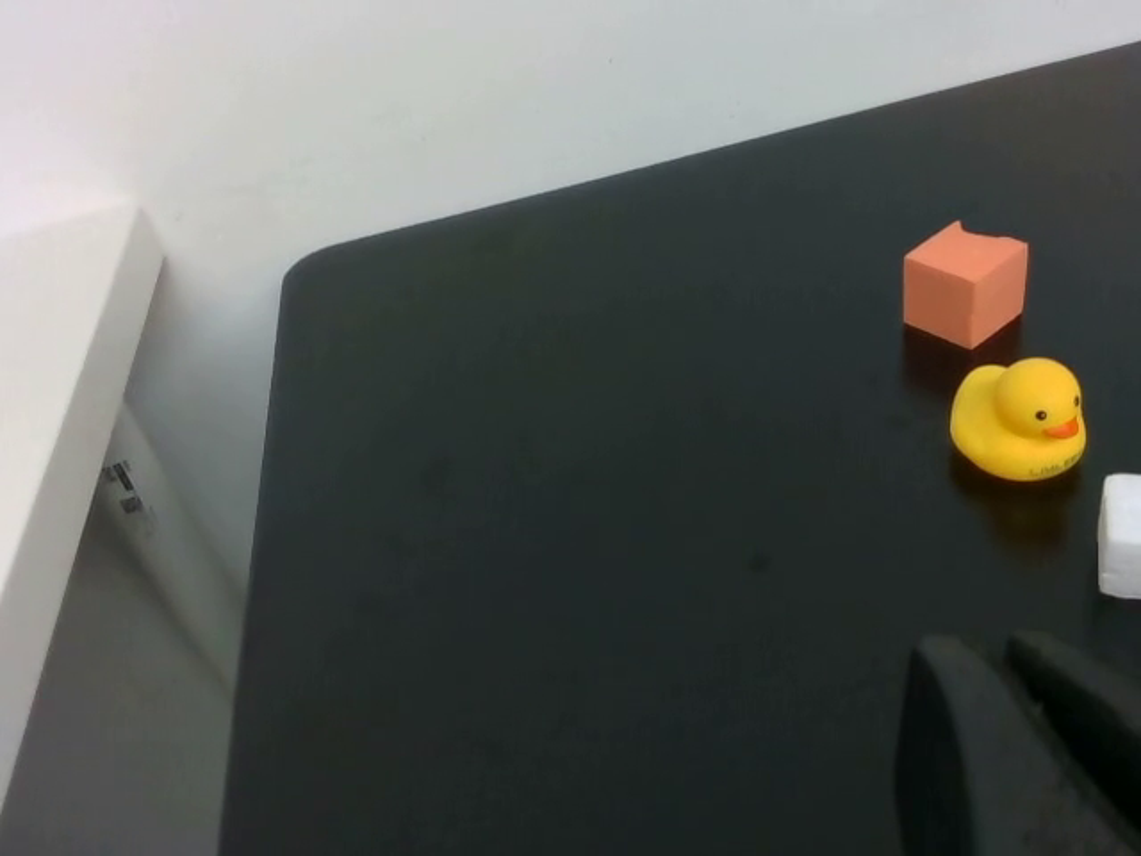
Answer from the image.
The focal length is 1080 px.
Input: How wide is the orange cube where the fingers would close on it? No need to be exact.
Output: About 6 cm.
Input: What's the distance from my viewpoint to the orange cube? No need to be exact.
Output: About 49 cm.
